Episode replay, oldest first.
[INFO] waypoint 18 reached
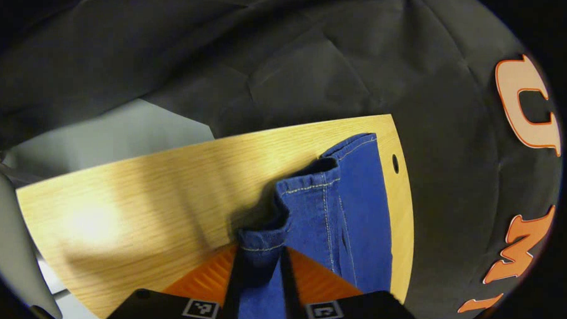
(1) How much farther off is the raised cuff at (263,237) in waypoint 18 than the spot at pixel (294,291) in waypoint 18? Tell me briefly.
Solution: By about 4.8 centimeters.
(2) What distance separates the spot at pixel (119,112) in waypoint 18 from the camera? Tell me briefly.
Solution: 73.4 centimeters, roughly.
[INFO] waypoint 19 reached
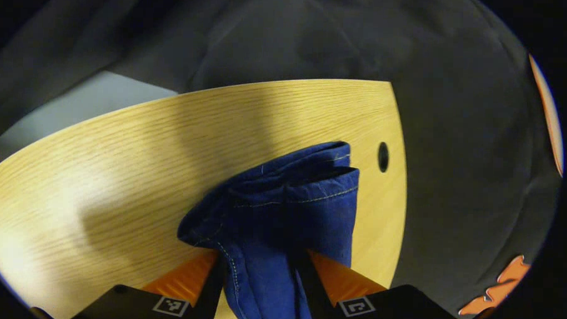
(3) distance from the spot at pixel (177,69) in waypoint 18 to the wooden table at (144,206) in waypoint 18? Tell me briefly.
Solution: Best guess: 73.5 centimeters.
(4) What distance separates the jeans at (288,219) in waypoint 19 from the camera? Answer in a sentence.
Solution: The depth is 15.6 centimeters.
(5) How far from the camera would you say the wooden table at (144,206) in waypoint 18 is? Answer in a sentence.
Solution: It's roughly 9.8 centimeters from the lens.
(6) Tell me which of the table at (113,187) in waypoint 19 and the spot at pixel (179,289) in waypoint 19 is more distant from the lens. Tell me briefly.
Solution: The table at (113,187) in waypoint 19, I'd say.
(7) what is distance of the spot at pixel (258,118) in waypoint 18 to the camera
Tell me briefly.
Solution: Depth: 90.2 centimeters.
